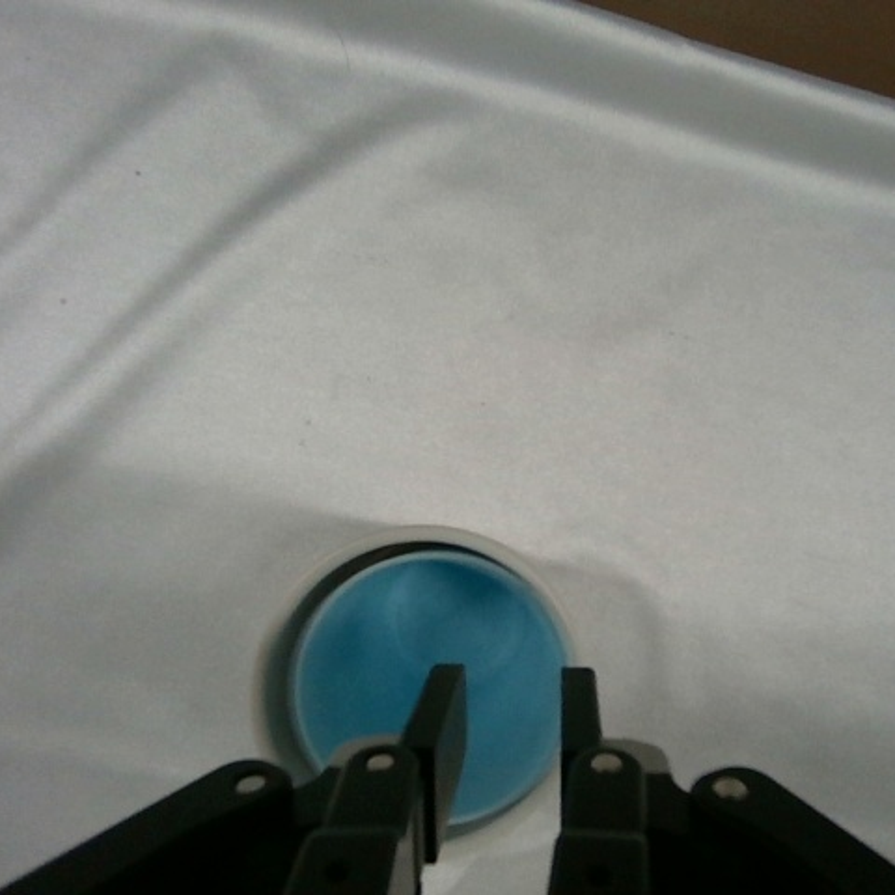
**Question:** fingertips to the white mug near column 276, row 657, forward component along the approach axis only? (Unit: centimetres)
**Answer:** Around 3.5 centimetres to go.

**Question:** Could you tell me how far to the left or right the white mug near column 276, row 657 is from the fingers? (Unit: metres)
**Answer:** Approximately 0.067 metres left.

